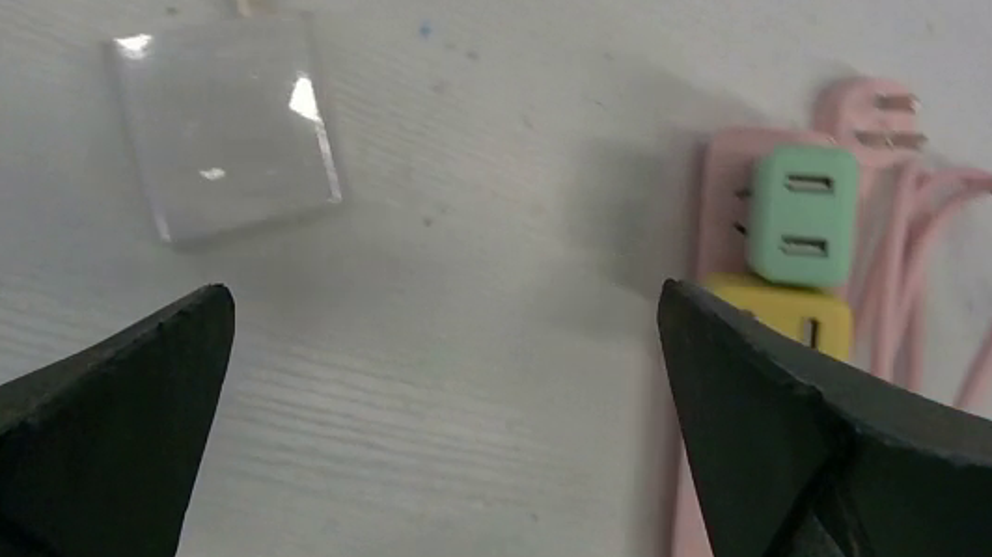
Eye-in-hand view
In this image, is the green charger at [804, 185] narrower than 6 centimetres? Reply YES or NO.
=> YES
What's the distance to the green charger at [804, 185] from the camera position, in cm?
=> Around 20.8 centimetres
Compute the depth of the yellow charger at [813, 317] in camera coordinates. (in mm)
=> Around 210 millimetres
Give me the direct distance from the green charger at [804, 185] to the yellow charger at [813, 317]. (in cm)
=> Around 3.9 centimetres
